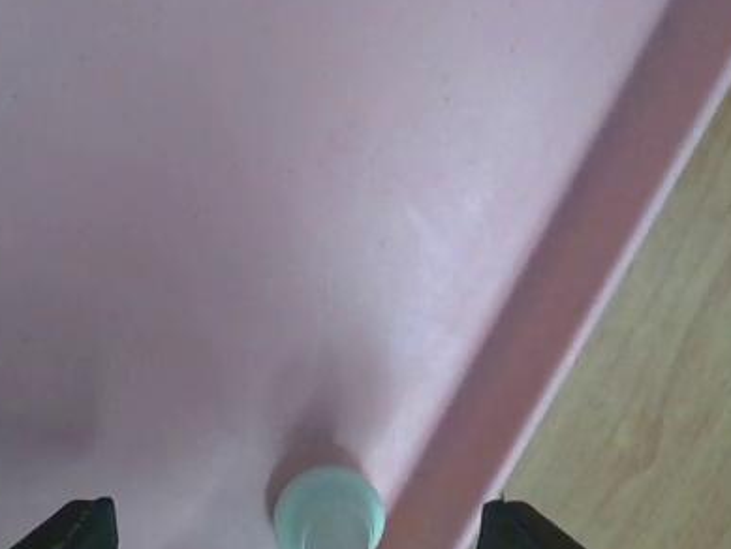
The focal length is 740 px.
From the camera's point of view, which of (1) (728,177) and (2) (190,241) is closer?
(2) (190,241)

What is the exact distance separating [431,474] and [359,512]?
14mm

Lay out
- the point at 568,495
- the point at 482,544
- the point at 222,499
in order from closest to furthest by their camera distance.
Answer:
the point at 482,544 < the point at 222,499 < the point at 568,495

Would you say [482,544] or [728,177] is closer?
[482,544]

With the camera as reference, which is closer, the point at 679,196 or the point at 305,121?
the point at 305,121

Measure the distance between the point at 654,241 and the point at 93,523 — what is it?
0.099m

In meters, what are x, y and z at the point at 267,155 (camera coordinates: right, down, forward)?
(-0.014, -0.017, 0.105)

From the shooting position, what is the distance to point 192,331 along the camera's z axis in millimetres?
107

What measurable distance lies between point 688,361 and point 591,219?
0.128 ft

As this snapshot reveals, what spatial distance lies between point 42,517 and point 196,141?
6.1 centimetres

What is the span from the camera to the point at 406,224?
113mm

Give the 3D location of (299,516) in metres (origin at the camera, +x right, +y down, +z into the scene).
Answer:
(-0.010, 0.038, 0.115)

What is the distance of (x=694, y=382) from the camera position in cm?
13.7

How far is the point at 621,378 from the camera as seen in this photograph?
13.3 cm

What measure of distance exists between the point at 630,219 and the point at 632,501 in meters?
0.058

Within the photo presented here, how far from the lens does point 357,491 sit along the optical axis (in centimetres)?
11.7

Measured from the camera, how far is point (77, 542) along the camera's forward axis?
2.99 inches

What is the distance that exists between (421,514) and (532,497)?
0.081 ft

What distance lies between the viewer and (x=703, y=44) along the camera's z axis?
0.112 meters

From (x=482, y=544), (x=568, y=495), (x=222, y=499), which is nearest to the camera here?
(x=482, y=544)

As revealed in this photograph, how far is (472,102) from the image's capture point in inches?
4.41

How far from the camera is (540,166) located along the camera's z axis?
4.61 inches

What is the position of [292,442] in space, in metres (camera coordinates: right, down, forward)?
(-0.012, 0.027, 0.115)
